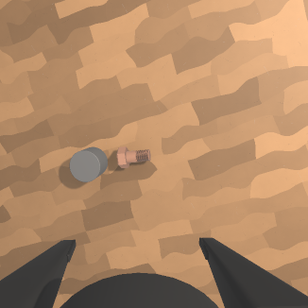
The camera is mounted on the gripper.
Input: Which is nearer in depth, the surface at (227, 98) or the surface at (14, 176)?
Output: the surface at (227, 98)
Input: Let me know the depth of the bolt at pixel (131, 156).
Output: 45.2 centimetres
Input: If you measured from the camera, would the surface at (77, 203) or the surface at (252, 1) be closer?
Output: the surface at (252, 1)
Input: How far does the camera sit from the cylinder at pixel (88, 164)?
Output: 44.5 centimetres
